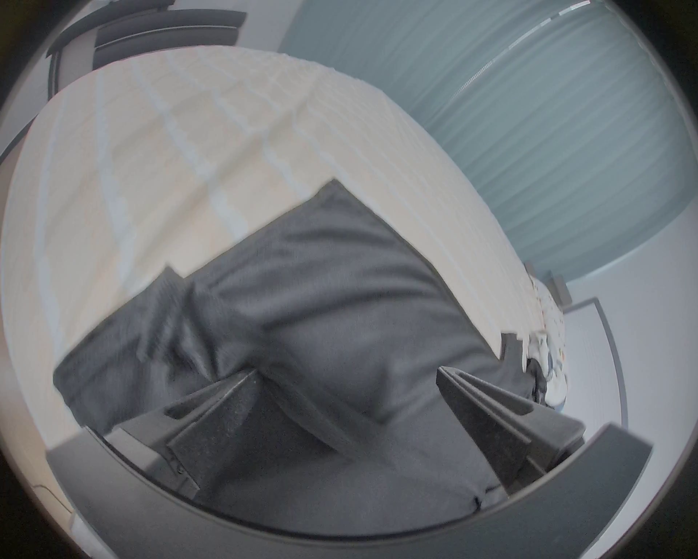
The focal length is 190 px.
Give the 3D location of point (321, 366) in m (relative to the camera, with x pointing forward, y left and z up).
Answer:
(0.115, 0.017, -0.056)

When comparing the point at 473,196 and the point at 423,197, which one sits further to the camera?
the point at 473,196

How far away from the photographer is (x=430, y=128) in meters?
1.049

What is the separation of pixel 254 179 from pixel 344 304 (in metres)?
0.132

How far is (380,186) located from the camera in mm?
250

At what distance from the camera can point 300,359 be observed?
0.110 metres

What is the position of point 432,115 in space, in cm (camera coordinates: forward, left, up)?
(98.3, -59.0, 113.8)

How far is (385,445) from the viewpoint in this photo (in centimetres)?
11.3

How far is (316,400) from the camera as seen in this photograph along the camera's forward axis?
0.105m

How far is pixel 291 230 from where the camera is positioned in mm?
142

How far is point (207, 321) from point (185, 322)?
1.3cm

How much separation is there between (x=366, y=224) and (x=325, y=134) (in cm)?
16.7

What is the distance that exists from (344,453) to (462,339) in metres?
0.191

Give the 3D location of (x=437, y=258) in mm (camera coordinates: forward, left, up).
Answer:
(258, -130, 31)

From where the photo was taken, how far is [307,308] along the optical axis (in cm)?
12.5

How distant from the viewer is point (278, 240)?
13.3 cm

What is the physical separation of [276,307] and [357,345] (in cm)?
6.4

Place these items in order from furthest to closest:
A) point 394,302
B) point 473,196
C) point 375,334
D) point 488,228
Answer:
1. point 473,196
2. point 488,228
3. point 394,302
4. point 375,334

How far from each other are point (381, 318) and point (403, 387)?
6.2cm

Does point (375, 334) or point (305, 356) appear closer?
point (305, 356)

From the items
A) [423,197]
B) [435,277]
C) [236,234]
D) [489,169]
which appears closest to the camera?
[236,234]

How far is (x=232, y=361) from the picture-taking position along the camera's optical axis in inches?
3.46

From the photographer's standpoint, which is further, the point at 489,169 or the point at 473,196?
the point at 489,169
